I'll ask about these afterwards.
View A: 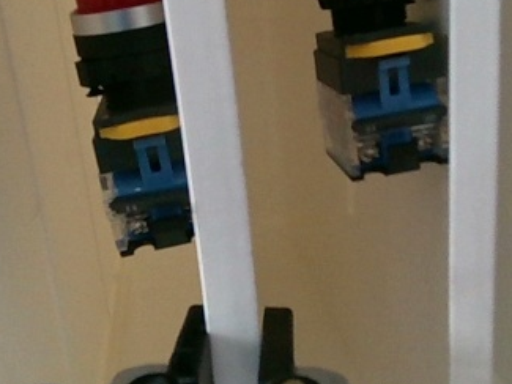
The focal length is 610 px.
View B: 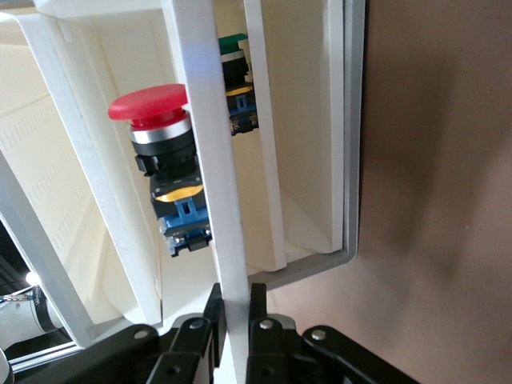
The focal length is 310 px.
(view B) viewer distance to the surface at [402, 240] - 26.1cm
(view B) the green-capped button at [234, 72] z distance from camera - 25.1cm
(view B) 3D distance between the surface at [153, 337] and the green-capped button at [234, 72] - 20.7cm
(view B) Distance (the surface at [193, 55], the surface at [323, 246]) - 28.6cm
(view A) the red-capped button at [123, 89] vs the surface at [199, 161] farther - the red-capped button at [123, 89]
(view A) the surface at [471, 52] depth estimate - 14.0cm
